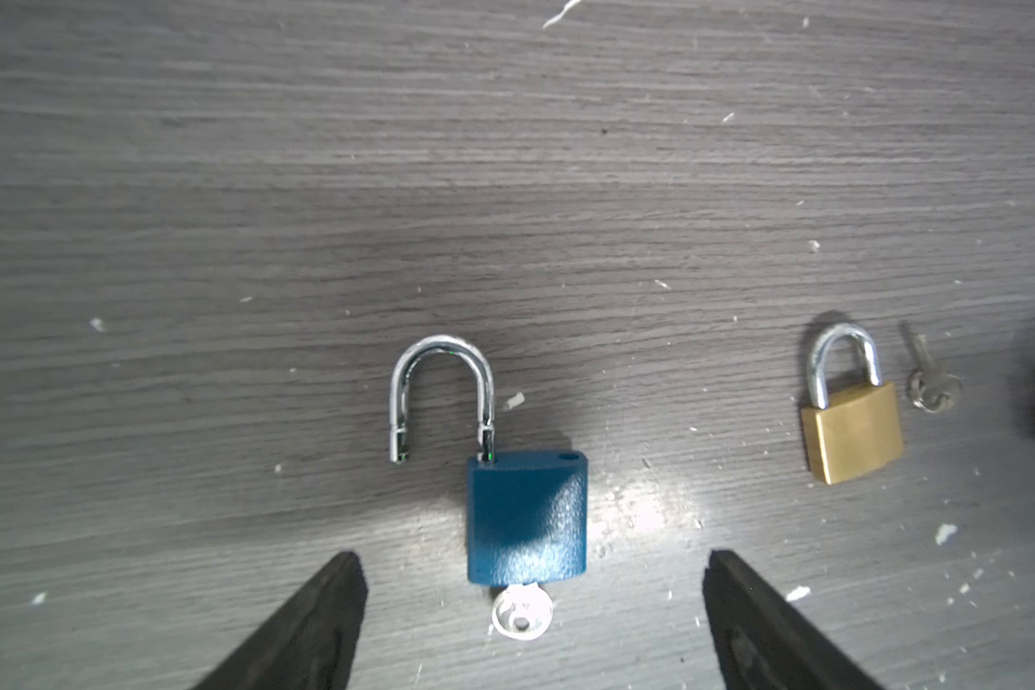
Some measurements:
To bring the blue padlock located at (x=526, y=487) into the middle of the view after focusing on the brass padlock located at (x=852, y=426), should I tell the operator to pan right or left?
left
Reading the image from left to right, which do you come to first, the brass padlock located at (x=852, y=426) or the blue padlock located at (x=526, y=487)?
the blue padlock
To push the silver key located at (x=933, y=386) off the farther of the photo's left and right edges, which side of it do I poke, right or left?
right
